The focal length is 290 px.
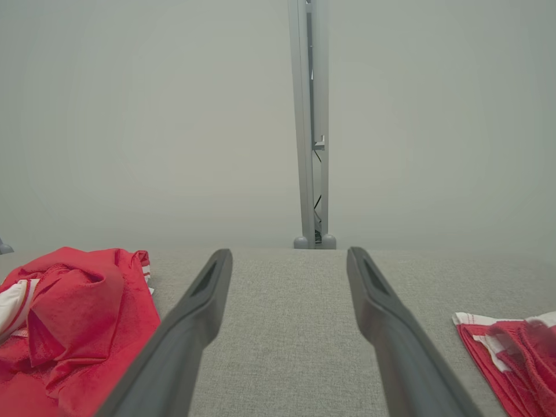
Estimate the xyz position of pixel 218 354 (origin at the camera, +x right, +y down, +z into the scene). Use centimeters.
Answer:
(-6.0, 14.6, 27.6)

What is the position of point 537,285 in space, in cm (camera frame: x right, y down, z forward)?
(34.1, 10.0, 34.9)

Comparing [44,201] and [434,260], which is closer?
[434,260]

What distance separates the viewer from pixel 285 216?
0.763 m

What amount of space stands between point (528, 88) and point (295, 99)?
0.478 m

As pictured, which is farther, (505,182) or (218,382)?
(505,182)

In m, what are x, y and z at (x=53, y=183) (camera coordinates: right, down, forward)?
(-0.627, -0.068, 0.810)

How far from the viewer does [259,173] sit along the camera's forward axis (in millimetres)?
726

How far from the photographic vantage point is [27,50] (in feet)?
2.224

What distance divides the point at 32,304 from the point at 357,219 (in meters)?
0.660

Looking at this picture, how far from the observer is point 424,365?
0.192 ft

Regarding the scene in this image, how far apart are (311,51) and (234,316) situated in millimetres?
558

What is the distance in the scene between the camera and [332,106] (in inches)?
25.61

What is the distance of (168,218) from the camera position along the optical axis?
809 millimetres

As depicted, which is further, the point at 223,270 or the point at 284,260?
the point at 284,260

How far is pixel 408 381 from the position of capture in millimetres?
57

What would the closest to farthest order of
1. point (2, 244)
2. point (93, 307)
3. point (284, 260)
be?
1. point (93, 307)
2. point (284, 260)
3. point (2, 244)

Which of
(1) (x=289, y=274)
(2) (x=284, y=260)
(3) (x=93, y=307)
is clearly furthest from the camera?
(2) (x=284, y=260)

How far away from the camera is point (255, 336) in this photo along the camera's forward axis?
29.4 centimetres

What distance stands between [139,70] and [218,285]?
73.2 cm

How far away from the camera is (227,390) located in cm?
24.0

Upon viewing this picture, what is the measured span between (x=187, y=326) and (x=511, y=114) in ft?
2.514

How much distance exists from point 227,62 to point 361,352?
2.028ft
